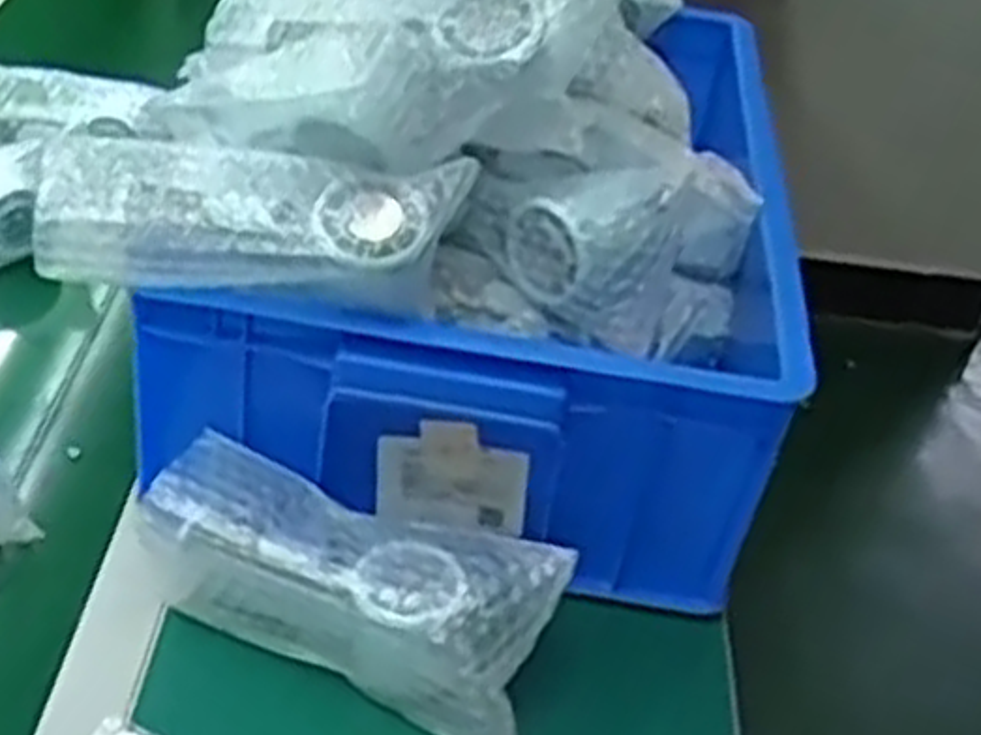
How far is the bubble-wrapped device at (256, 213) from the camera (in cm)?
67.1
